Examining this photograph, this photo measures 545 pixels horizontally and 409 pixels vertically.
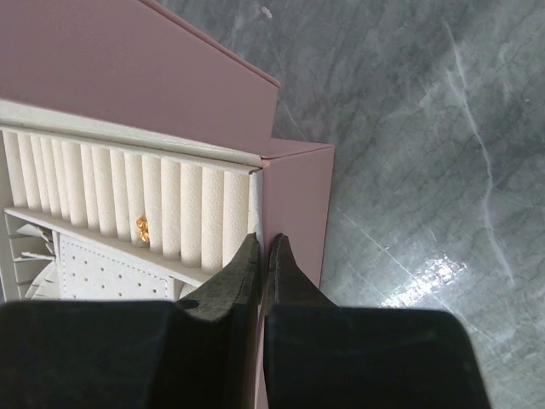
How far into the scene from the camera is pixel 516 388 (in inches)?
6.93

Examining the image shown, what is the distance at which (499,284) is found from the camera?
0.556 feet

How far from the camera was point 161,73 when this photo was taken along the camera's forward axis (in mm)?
96

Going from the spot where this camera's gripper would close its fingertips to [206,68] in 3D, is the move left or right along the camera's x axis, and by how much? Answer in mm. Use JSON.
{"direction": "left", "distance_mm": 18}

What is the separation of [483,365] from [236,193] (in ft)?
0.538

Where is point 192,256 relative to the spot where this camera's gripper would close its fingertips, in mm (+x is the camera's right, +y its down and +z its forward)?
(-41, 11, 30)

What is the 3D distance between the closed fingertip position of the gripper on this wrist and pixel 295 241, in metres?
0.017

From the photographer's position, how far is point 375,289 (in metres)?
0.203

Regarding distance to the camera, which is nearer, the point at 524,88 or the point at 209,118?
the point at 209,118

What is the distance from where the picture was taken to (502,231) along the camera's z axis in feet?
0.538

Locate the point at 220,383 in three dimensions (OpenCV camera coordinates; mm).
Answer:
(-10, 31, 57)

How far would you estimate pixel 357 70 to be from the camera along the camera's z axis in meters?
0.181

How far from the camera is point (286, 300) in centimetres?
7.8

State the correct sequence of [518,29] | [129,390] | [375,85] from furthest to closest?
[375,85]
[518,29]
[129,390]

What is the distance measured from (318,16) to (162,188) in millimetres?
128

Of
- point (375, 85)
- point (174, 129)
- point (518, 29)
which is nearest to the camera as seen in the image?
point (174, 129)

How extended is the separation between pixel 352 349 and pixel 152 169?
17.0 cm

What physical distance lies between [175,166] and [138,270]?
70 millimetres

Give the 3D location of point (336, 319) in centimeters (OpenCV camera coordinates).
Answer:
(0.6, 1.1, 3.3)

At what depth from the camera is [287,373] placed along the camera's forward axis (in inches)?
1.16

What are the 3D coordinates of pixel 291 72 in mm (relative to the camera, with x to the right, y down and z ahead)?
(8, -78, 199)

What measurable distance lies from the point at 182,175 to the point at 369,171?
0.335 ft

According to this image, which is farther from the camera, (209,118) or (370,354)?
(209,118)

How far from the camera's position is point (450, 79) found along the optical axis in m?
0.161

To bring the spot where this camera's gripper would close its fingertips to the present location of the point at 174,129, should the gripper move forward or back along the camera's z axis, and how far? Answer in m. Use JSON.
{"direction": "back", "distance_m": 0.047}

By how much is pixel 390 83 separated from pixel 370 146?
0.113 feet

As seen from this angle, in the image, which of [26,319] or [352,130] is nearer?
[26,319]
